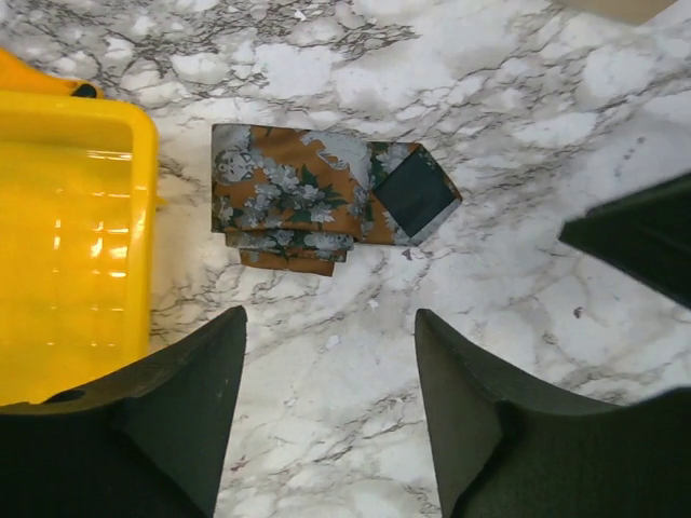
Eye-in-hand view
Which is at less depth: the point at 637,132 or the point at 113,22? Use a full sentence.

The nearer to the camera, of the point at 637,132 and the point at 113,22, is the point at 113,22.

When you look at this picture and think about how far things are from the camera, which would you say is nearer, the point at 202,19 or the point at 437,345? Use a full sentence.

Of the point at 202,19 and the point at 437,345, the shallower in depth is the point at 437,345.

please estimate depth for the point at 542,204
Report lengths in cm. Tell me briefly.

The depth of the point at 542,204 is 34.2 cm.

